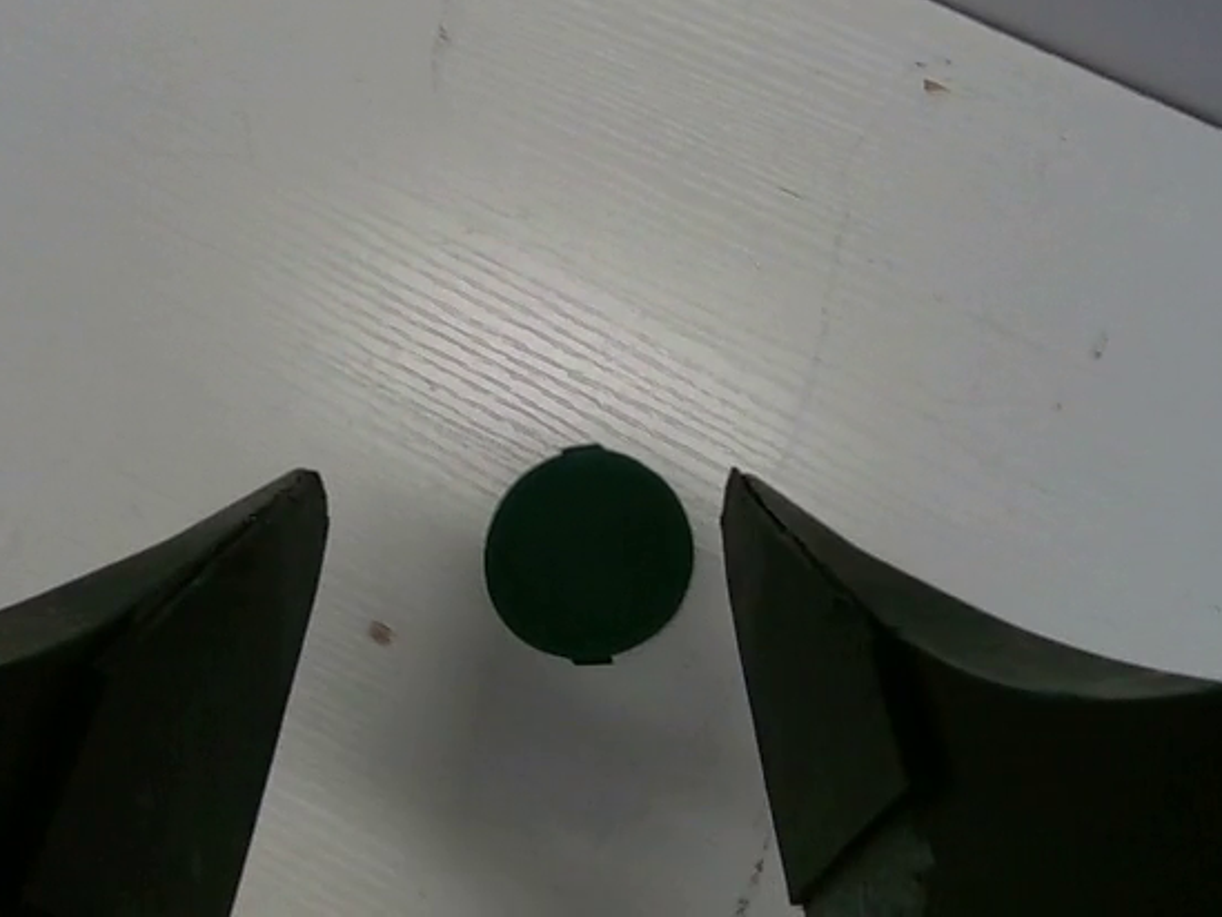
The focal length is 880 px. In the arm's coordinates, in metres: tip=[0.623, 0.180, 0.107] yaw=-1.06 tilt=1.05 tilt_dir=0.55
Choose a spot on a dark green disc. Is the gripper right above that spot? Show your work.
Dark green disc: pixel (590, 533)
Going straight down, the gripper lands at: (552, 508)
Gap right in the picture ≈ 0.010 m
Gap up in the picture ≈ -0.006 m
Picture right, in the arm's axes = (cos(yaw), sin(yaw)) = (cos(-1.06), sin(-1.06)) = (0.489, -0.872)
Picture up, in the arm's axes = (-sin(yaw), cos(yaw)) = (0.872, 0.489)
Move = gap right * picture right + gap up * picture up = 0.010 * (0.489, -0.872) + (-0.006) * (0.872, 0.489) = (0.000, -0.012) m
New position = tip + move = (0.623, 0.180) + (0.000, -0.012) = (0.623, 0.168) m
Length of the move = sqrt(0.000^2 + (-0.012)^2) = 0.012 m
Lined up (within 0.02 m)? 0.012 < 0.02, so yes
